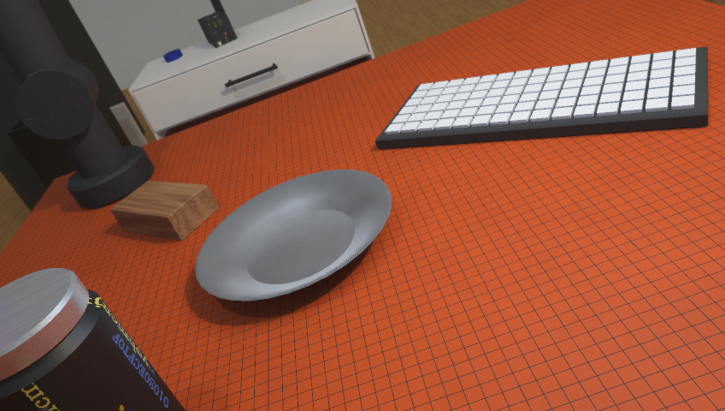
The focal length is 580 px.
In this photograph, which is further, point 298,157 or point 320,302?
point 298,157

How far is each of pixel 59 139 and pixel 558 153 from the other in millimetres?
585

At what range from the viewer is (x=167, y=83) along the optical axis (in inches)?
61.31

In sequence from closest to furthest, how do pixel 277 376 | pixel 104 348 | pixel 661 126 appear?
pixel 104 348
pixel 277 376
pixel 661 126

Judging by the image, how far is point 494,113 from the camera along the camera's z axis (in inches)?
22.24

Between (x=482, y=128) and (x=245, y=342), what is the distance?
0.29m

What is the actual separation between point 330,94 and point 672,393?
610 mm

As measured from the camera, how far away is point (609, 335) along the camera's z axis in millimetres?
325

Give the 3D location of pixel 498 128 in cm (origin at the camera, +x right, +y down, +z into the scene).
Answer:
(12.7, -7.2, 53.8)

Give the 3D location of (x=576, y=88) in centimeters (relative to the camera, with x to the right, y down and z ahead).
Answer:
(20.3, -11.1, 54.6)

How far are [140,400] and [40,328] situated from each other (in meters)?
0.07

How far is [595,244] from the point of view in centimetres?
38.9

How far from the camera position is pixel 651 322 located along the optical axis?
323 millimetres

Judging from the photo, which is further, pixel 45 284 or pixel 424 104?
pixel 424 104

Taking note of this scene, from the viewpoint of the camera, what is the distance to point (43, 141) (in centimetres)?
230.2

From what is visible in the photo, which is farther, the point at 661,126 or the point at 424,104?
the point at 424,104

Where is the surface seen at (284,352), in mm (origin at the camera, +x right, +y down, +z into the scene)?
(-55, 102, 401)

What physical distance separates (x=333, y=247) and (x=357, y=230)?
1.00 inches

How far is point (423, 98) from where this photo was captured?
25.63 inches

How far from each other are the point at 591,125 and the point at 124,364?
40.5cm

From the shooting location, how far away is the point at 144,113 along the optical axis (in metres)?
1.59

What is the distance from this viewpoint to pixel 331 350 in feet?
1.27

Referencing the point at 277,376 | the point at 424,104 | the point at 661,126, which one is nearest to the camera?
the point at 277,376
